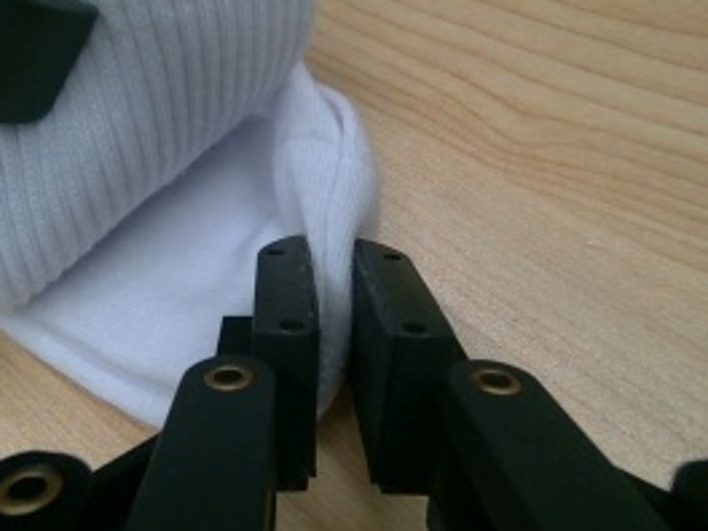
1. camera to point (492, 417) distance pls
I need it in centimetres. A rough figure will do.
About 7 centimetres.
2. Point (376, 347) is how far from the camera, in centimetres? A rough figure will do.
It's about 8 centimetres away.
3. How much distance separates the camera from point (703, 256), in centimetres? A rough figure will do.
12 centimetres.
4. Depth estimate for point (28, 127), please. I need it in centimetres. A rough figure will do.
It's roughly 8 centimetres from the lens.
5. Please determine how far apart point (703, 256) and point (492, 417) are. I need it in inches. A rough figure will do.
Approximately 3 inches.
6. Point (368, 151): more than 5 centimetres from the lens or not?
Yes.
